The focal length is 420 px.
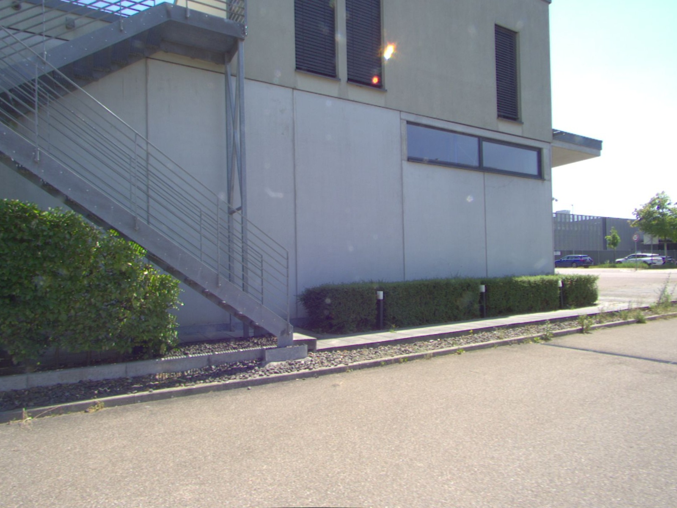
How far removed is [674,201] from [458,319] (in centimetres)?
4102

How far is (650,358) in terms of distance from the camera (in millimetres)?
6636

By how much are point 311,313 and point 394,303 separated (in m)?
1.67

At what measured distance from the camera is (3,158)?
16.8ft

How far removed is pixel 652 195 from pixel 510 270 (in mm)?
37744

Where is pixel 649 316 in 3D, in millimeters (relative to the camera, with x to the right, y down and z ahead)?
(7376, 1440, 10311)

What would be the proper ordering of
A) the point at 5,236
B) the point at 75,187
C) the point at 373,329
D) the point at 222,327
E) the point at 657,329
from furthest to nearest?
the point at 657,329, the point at 373,329, the point at 222,327, the point at 75,187, the point at 5,236

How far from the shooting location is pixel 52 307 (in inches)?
175

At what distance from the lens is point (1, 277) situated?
4.21 metres

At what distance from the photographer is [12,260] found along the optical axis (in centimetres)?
427

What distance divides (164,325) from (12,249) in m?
1.82

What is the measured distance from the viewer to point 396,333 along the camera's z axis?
7756mm

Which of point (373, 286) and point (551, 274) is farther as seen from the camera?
point (551, 274)

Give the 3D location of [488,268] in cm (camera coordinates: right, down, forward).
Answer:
(408, 39, 1159)

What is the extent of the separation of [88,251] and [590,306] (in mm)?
12435

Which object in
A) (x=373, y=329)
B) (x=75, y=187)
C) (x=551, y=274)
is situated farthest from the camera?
(x=551, y=274)

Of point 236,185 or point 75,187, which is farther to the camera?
point 236,185

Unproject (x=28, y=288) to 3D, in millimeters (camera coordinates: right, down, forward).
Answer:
(-3449, 368, 4421)

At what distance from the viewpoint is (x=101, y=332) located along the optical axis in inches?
204

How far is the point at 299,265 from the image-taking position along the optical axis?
867 cm

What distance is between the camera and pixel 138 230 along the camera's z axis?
195 inches

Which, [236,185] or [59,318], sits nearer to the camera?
[59,318]

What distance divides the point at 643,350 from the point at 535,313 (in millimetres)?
3322
